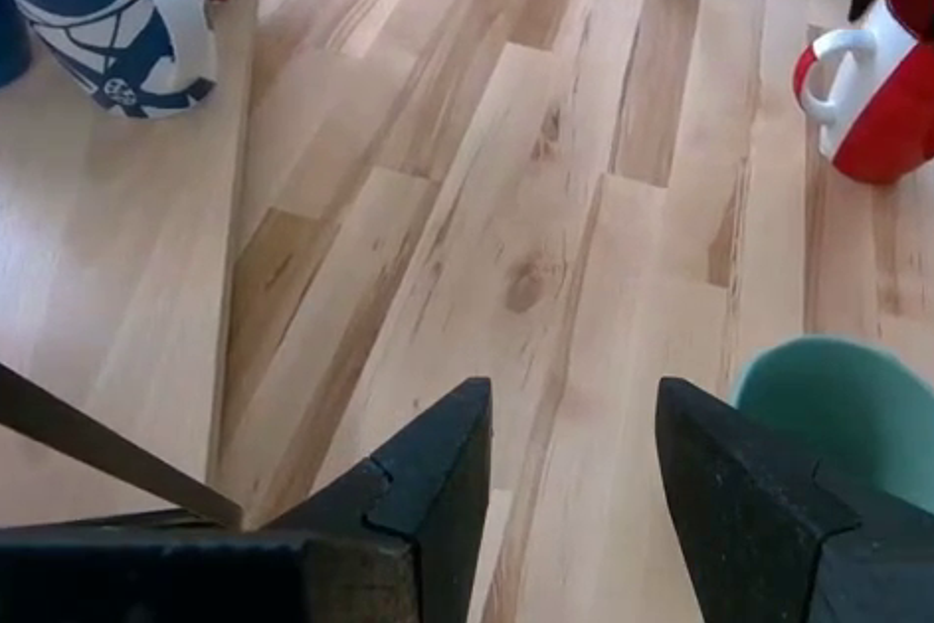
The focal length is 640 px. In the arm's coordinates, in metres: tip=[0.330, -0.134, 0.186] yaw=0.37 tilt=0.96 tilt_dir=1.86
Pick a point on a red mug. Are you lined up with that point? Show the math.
Red mug: at (919, 91)
Going straight down, the gripper lands at: (498, 604)
Offset right in the picture ≈ 0.223 m
Offset up in the picture ≈ 0.250 m
Picture right, in the arm's axes = (cos(yaw), sin(yaw)) = (cos(0.37), sin(0.37)) = (0.932, 0.362)
Picture up, in the arm's axes = (-sin(yaw), cos(yaw)) = (-0.362, 0.932)
Move = offset right × picture right + offset up × picture up = 0.223 × (0.932, 0.362) + 0.250 × (-0.362, 0.932) = (0.117, 0.314) m
New position = tip + move = (0.330, -0.134) + (0.117, 0.314) = (0.447, 0.180) m
Distance to move = √(0.117² + 0.314²) = 0.335 m
Lined up (within 0.02 m)? 0.335 ≥ 0.02, so no
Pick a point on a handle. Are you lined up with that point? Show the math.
Handle: at (840, 42)
Going straight down, the gripper lands at: (498, 604)
Offset right in the picture ≈ 0.180 m
Offset up in the picture ≈ 0.278 m
Picture right, in the arm's axes = (cos(yaw), sin(yaw)) = (cos(0.37), sin(0.37)) = (0.932, 0.362)
Picture up, in the arm's axes = (-sin(yaw), cos(yaw)) = (-0.362, 0.932)
Move = offset right × picture right + offset up × picture up = 0.180 × (0.932, 0.362) + 0.278 × (-0.362, 0.932) = (0.067, 0.324) m
New position = tip + move = (0.330, -0.134) + (0.067, 0.324) = (0.397, 0.190) m
Distance to move = √(0.067² + 0.324²) = 0.331 m
Lined up (within 0.02 m)? 0.331 ≥ 0.02, so no
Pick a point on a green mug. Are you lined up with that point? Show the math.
Green mug: at (830, 390)
Going straight down, the gripper lands at: (498, 604)
Offset right in the picture ≈ 0.125 m
Offset up in the picture ≈ 0.068 m
Picture right, in the arm's axes = (cos(yaw), sin(yaw)) = (cos(0.37), sin(0.37)) = (0.932, 0.362)
Picture up, in the arm's axes = (-sin(yaw), cos(yaw)) = (-0.362, 0.932)
Move = offset right × picture right + offset up × picture up = 0.125 × (0.932, 0.362) + 0.068 × (-0.362, 0.932) = (0.092, 0.109) m
New position = tip + move = (0.330, -0.134) + (0.092, 0.109) = (0.422, -0.025) m
Distance to move = √(0.092² + 0.109²) = 0.143 m
Lined up (within 0.02 m)? 0.143 ≥ 0.02, so no
